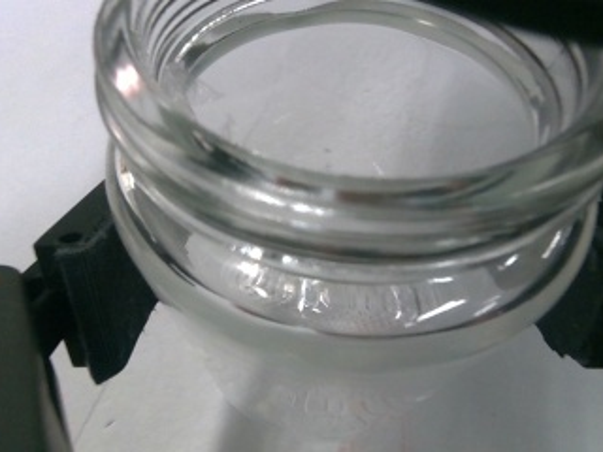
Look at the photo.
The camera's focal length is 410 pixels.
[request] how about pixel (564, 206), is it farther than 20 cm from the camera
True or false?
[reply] False.
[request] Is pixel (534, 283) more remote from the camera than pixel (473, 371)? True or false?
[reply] False.
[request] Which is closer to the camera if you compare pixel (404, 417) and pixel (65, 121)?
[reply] Pixel (404, 417) is in front.
